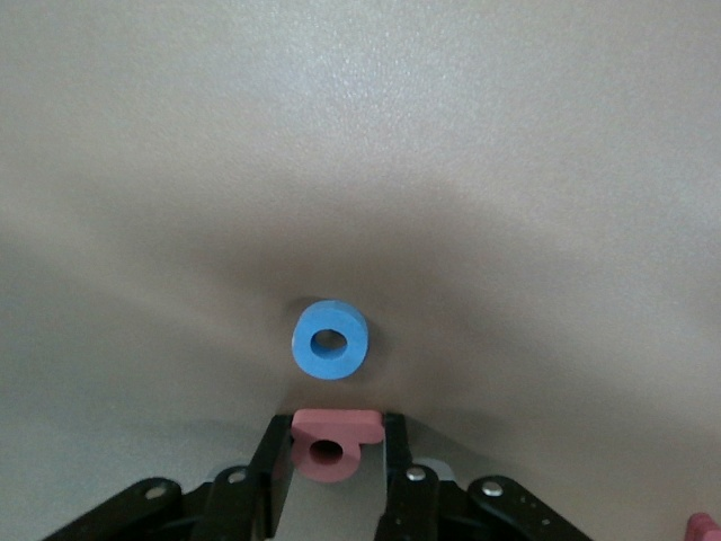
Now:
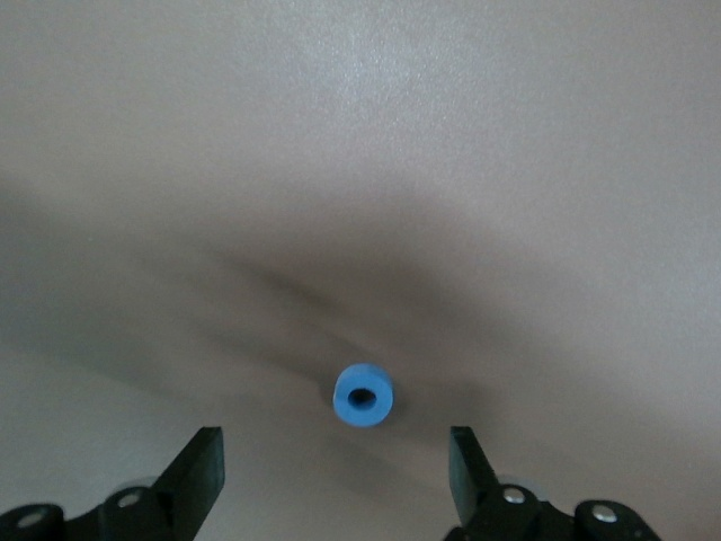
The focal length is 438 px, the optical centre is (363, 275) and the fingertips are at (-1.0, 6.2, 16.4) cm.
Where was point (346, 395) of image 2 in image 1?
[309, 336]
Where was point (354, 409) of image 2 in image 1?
[318, 357]
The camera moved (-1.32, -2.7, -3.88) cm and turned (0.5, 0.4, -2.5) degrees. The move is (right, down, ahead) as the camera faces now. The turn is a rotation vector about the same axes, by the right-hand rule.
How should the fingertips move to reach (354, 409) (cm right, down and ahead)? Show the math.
Same point in image 1: (318, 357)
Lens distortion: small
Corrected for the turn = (318, 357) rotated by (-0.5, -0.4, 2.5) degrees = (311, 359)
Disparity in y = 359 - 409 = -50 px
Pixels from centre = 359 - 275 = 84 px
Depth = (focal length × move down - pixels from centre × move ahead) / disparity = (438 × (-2.7) - 84 × (-3.88)) / (-50) = (-1182.6 - (-325.92)) / (-50) = -856.68 / (-50) = 17.1 cm
Right of the camera = (x - centre x) × depth / focal length = (354 - 363) × 17.1 / 438 = -0.4 cm
Down from the camera = (y - centre y) × depth / focal length = (409 - 275) × 17.1 / 438 = 5.2 cm
From the fingertips = (right, down, depth) - fingertips = (-0.4, 5.2, 17.1) - (-1.0, 6.2, 16.4) = (0.6, -1.0, 0.7) cm
Between the fingers? maybe
